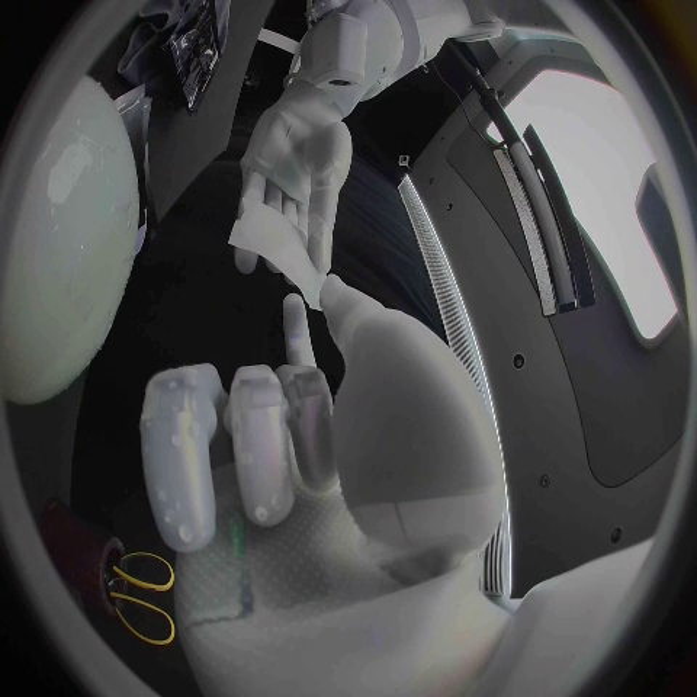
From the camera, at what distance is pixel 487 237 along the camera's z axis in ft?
4.058

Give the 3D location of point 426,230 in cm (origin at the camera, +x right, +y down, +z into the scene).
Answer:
(89.0, -102.3, 186.2)

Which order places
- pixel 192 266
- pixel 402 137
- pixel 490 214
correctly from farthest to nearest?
1. pixel 402 137
2. pixel 490 214
3. pixel 192 266

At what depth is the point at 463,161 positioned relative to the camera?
144.7cm

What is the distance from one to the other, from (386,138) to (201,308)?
273.6cm

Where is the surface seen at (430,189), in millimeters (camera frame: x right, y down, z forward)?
(1013, -1489, 1873)

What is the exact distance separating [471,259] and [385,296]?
88.4 centimetres

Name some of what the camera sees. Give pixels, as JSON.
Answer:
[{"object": "mask", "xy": [278, 240]}]

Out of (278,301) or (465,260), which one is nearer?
(278,301)

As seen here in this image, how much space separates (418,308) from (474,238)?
0.741 metres

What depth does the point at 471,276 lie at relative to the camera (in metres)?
1.350

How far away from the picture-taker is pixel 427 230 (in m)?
1.844

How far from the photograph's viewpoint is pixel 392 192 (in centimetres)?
224.2

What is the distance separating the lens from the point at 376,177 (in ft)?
7.008

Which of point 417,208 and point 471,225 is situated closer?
point 471,225

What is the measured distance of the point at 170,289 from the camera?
0.488 metres

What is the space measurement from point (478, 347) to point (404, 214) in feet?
5.258

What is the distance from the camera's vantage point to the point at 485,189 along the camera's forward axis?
1.241 meters
